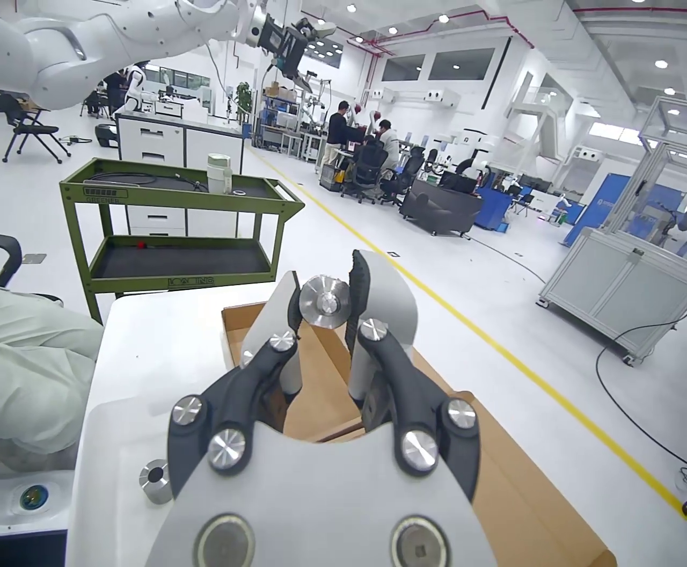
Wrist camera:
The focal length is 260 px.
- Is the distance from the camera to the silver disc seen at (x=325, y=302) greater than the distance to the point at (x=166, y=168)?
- nope
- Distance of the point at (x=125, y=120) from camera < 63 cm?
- nope
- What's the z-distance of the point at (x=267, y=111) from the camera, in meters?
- The depth is 5.973 m.
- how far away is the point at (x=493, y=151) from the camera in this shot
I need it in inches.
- Approximately 143.2 in.
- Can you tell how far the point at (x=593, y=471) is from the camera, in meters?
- 1.075 m or so.
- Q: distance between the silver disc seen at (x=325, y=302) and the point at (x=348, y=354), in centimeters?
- 44.0 cm
